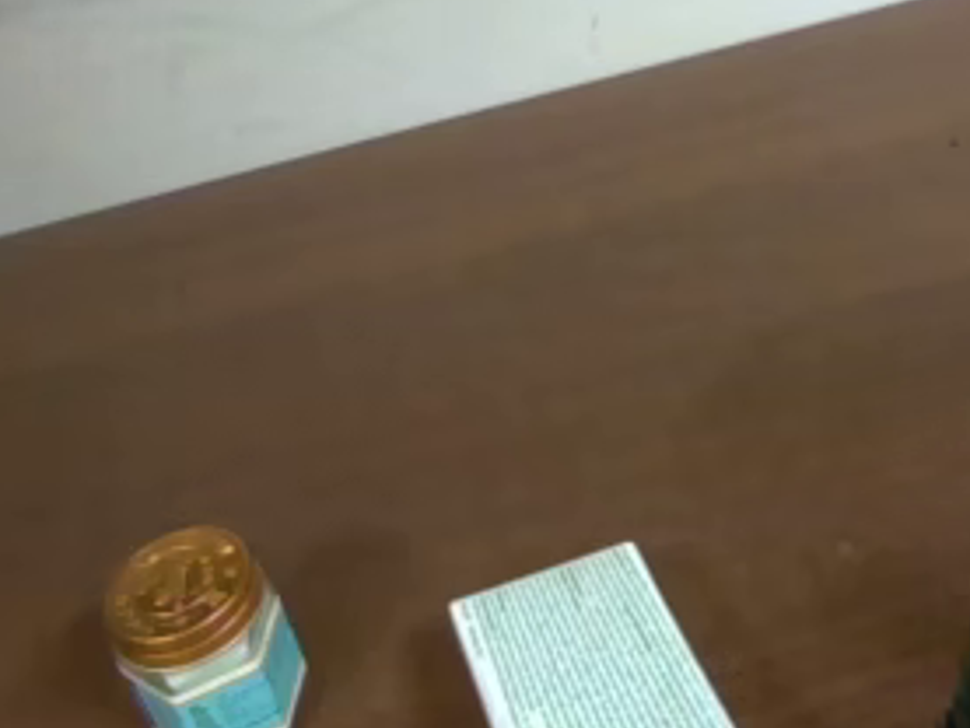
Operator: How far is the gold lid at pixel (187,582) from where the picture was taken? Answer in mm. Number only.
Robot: 287
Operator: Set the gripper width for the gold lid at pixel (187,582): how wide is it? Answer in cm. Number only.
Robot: 3.8
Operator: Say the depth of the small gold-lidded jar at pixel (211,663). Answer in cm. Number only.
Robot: 27.7
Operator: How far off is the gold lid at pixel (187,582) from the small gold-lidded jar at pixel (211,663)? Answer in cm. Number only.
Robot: 2.1
